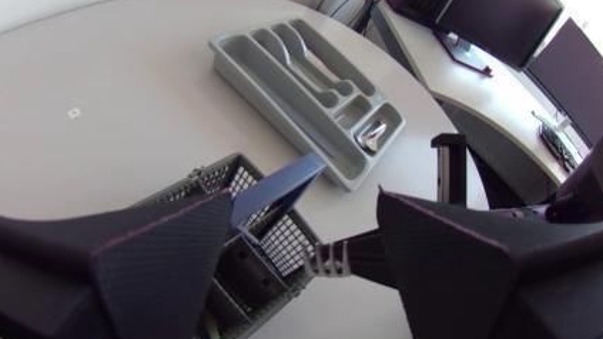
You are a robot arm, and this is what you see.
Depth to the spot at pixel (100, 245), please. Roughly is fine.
5 centimetres
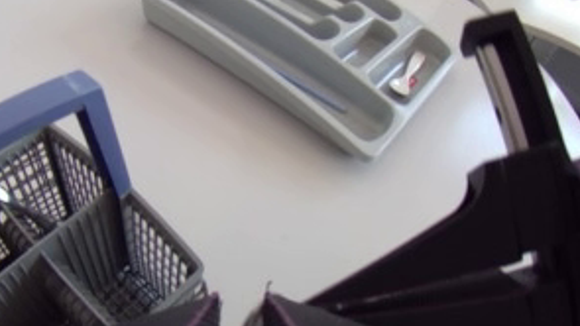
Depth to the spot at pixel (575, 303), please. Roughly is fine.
11 centimetres
